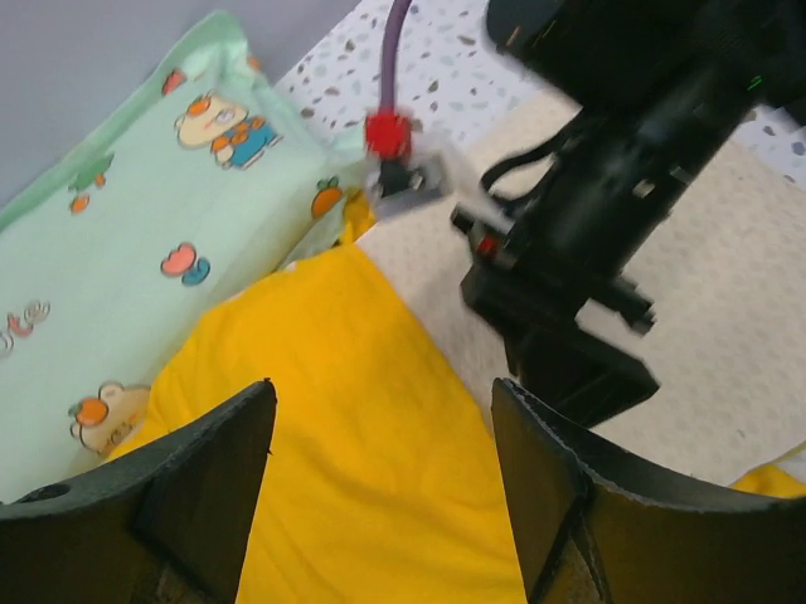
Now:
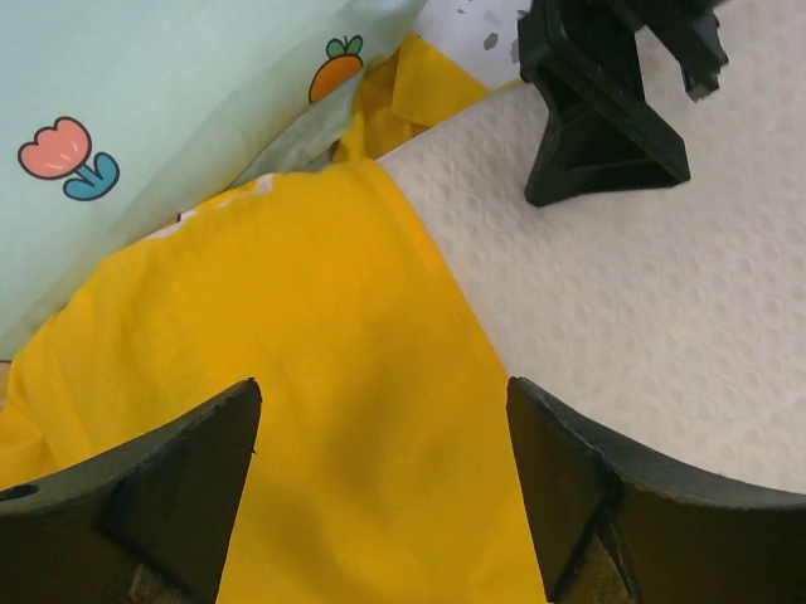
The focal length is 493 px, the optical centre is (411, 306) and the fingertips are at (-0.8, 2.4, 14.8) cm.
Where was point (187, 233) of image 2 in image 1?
[246, 296]
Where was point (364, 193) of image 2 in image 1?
[346, 261]
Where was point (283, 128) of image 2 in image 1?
[302, 235]
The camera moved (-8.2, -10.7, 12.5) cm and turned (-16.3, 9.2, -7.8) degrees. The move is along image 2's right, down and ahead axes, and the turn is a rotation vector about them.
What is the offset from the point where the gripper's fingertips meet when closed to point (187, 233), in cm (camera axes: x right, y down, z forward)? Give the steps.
Match in image 1: (246, 296)
Lens distortion: small
Corrected for the turn = (246, 296) rotated by (16.3, -9.2, 7.8) degrees = (153, 113)
Shift in y = 113 − 233 = -120 px
Pixels from centre = 113 − 306 = -193 px
Depth = (focal length × move down − pixels from centre × move ahead) ÷ shift = (493 × (-10.7) − (-193) × 12.5) ÷ (-120) = (-5275.1 − (-2412.5)) ÷ (-120) = -2862.6 ÷ (-120) = 23.9 cm
Right of the camera ≈ -11.0 cm
Down from the camera ≈ -3.6 cm
From the fingertips = (right, down, depth) − fingertips = (-11.0, -3.6, 23.9) − (-0.8, 2.4, 14.8) = (-10.2, -6.0, 9.1) cm
Between the fingers? no
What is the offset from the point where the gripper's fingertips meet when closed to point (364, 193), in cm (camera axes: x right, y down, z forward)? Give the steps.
Match in image 1: (346, 261)
Lens distortion: small
Corrected for the turn = (346, 261) rotated by (16.3, -9.2, 7.8) degrees = (272, 92)
Shift in y = 92 − 193 = -101 px
Pixels from centre = 92 − 306 = -214 px
Depth = (focal length × move down − pixels from centre × move ahead) ÷ shift = (493 × (-10.7) − (-214) × 12.5) ÷ (-101) = (-5275.1 − (-2675)) ÷ (-101) = -2600.1 ÷ (-101) = 25.7 cm
Right of the camera = (x − centre x) × depth ÷ focal length = (364 − 411) × 25.7 ÷ 493 = -2.5 cm
Down from the camera = (y − centre y) × depth ÷ focal length = (193 − 306) × 25.7 ÷ 493 = -5.9 cm
From the fingertips = (right, down, depth) − fingertips = (-2.5, -5.9, 25.7) − (-0.8, 2.4, 14.8) = (-1.7, -8.3, 10.9) cm
Between the fingers? no
